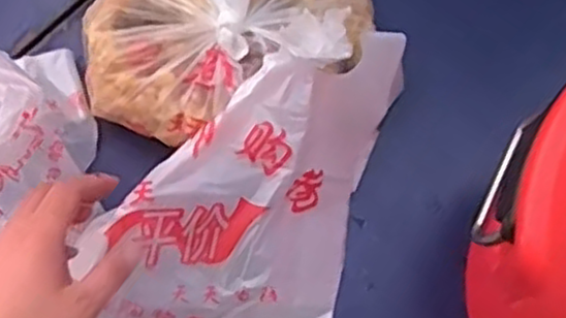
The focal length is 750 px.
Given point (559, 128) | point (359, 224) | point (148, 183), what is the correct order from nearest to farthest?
1. point (559, 128)
2. point (148, 183)
3. point (359, 224)

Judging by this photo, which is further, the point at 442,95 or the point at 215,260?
the point at 442,95

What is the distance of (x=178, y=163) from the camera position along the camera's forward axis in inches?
21.99

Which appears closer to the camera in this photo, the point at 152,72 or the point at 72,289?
the point at 72,289

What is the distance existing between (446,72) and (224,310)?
0.964ft

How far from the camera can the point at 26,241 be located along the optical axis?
1.440ft

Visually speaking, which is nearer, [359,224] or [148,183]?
[148,183]

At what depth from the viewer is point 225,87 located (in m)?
0.586

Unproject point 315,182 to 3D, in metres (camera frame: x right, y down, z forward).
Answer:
(0.026, 0.019, 0.595)

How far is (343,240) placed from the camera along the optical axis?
0.623m

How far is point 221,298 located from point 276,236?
0.212 ft

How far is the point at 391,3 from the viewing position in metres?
0.706

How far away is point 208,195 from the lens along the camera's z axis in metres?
0.571

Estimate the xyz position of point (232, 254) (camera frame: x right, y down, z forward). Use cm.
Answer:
(-3.8, 7.4, 57.8)

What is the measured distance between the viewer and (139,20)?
601 millimetres

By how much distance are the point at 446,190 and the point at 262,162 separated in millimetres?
174

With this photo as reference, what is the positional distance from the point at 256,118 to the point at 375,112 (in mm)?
112

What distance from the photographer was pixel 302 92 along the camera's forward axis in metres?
0.562

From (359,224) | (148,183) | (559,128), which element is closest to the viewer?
(559,128)

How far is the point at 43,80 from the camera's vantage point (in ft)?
2.030

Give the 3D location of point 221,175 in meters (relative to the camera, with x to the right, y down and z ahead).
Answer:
(-0.046, 0.012, 0.568)

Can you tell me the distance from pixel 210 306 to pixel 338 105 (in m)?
0.186

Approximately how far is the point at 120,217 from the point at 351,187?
189 millimetres
